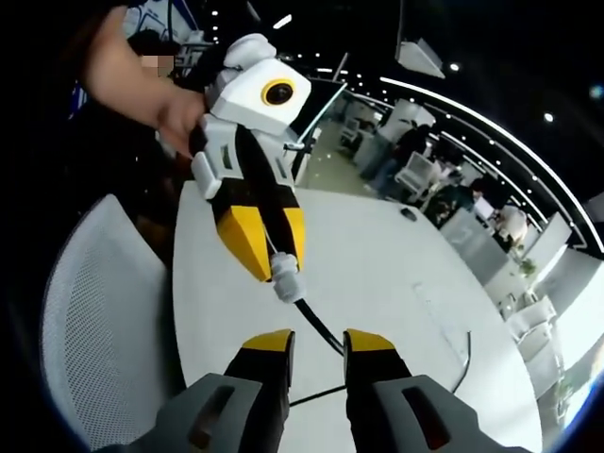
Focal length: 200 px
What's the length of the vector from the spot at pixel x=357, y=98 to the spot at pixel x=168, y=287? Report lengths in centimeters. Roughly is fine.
589
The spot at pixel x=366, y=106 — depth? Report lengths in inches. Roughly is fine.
171
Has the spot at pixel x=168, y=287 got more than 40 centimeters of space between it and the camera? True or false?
False
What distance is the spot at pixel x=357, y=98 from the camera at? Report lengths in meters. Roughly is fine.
4.47
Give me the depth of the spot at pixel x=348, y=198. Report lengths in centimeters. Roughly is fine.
77
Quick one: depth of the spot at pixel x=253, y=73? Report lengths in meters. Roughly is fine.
0.11
